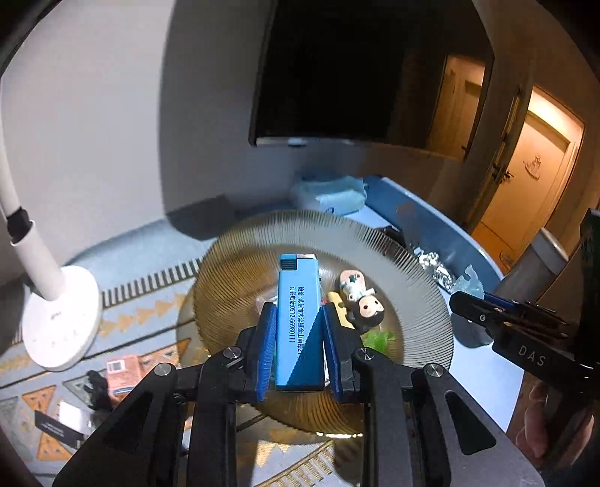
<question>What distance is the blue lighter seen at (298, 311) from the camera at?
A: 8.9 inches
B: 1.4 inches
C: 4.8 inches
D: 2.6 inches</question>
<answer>C</answer>
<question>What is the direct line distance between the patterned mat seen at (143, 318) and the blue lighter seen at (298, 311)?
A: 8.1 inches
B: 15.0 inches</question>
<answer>A</answer>
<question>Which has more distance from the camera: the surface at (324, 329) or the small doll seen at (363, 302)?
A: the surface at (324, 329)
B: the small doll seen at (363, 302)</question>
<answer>B</answer>
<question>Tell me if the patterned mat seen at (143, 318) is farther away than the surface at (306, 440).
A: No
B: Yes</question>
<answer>B</answer>
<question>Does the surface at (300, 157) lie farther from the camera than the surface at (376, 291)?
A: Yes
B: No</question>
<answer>A</answer>
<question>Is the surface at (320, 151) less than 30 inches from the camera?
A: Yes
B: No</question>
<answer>A</answer>
